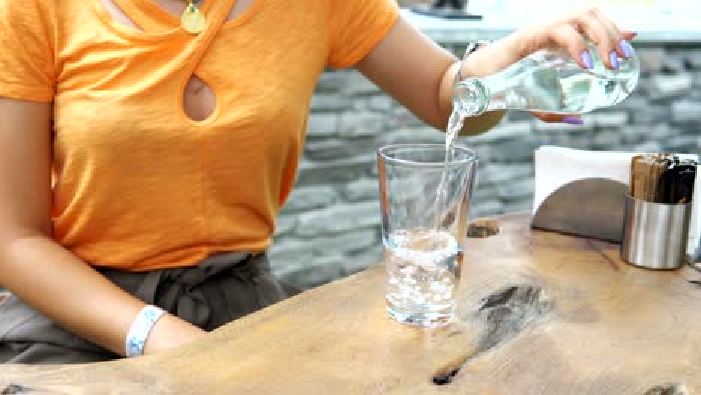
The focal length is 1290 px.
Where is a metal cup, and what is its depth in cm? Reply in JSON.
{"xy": [655, 234], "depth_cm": 119.1}
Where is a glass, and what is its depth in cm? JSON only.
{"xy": [424, 228], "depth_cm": 108.2}
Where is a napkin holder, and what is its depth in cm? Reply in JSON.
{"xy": [584, 210], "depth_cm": 127.3}
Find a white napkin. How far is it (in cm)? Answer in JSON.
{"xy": [575, 168], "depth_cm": 127.8}
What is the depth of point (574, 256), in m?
1.229
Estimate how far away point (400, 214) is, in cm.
107.7
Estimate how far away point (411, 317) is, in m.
1.076
